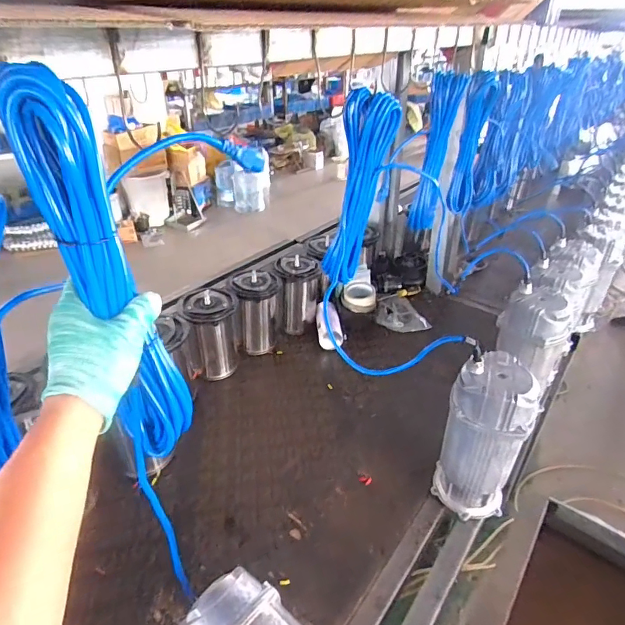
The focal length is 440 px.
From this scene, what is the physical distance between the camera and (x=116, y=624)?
0.676 m

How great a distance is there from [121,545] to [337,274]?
0.630 metres

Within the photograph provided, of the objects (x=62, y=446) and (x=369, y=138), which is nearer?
(x=62, y=446)

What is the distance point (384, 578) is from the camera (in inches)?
29.03

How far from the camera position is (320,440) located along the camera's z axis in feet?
3.173

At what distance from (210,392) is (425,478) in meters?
0.571

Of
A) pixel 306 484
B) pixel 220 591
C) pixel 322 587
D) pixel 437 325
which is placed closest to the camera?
pixel 220 591

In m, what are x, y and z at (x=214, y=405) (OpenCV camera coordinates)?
(-0.246, 0.233, 1.108)

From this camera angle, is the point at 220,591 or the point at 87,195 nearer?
the point at 87,195

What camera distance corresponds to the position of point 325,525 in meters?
0.814

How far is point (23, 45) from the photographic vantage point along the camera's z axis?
386 mm

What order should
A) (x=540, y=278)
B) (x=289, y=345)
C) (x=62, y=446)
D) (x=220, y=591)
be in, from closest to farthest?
1. (x=62, y=446)
2. (x=220, y=591)
3. (x=540, y=278)
4. (x=289, y=345)

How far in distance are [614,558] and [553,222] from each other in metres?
0.783

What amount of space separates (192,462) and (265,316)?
42.3 cm

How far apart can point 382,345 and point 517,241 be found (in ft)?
1.647

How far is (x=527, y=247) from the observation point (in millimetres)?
1277

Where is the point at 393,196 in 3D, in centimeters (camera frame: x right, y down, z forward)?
(28.5, -40.7, 154.7)

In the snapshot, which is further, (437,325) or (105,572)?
(437,325)

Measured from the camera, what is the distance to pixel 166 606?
27.32 inches

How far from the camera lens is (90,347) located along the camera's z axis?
0.368m

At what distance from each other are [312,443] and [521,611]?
1.713 ft

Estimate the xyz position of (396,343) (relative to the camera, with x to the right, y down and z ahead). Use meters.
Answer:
(0.245, 0.090, 1.284)

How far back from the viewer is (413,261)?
162.9 centimetres
